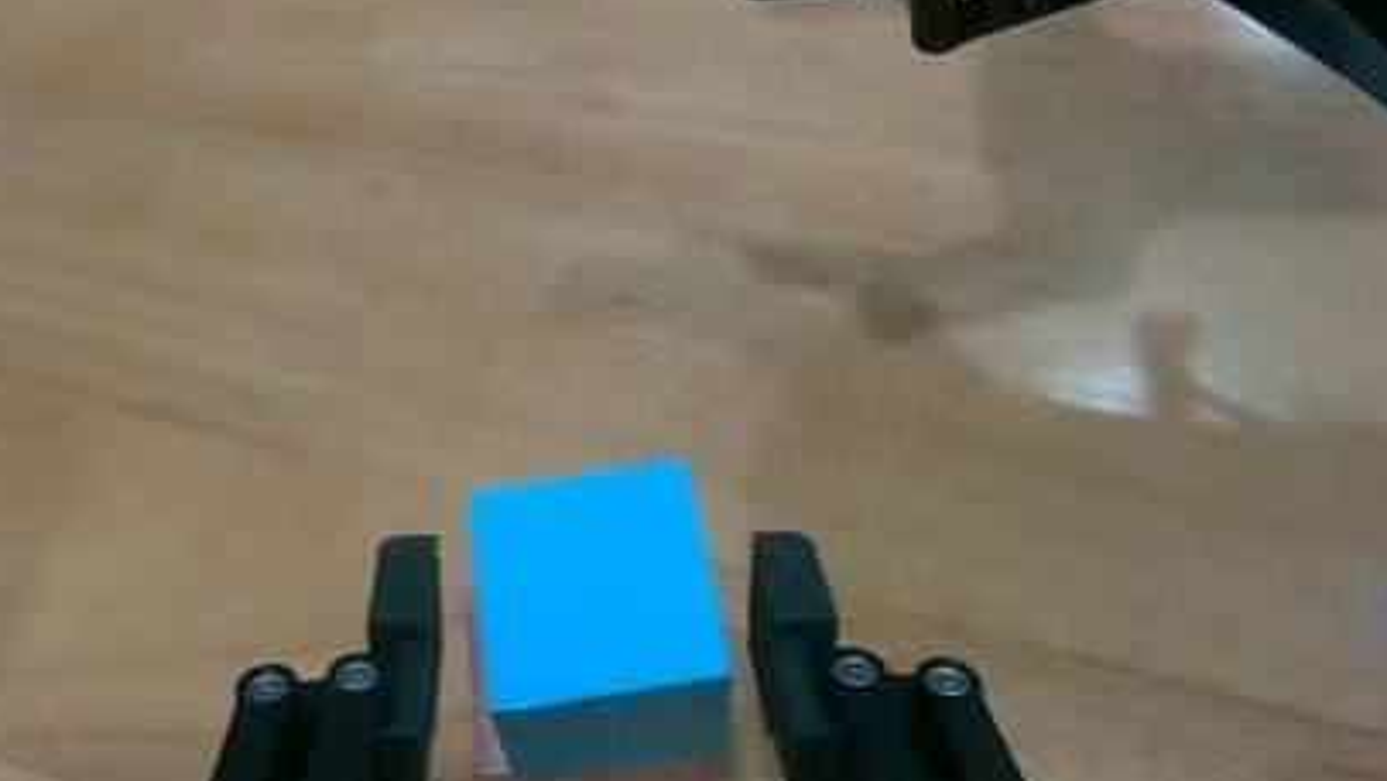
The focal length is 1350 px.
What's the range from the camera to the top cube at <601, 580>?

I'd say 16.8 centimeters.

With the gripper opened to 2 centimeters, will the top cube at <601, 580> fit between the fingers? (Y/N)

N.

